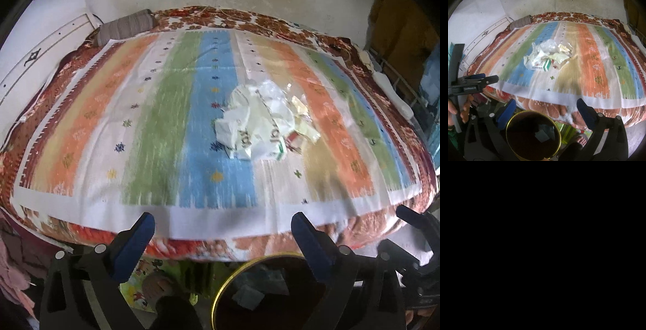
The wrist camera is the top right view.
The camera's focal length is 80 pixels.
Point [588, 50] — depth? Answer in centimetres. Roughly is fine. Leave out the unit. 35
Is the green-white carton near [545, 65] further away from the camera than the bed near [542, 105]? yes
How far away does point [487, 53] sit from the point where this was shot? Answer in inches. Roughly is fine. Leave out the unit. 25
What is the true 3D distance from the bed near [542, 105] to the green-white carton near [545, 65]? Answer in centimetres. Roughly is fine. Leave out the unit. 16
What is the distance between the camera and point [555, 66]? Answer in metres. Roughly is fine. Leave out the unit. 0.32
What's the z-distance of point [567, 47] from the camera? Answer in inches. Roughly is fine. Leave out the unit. 15
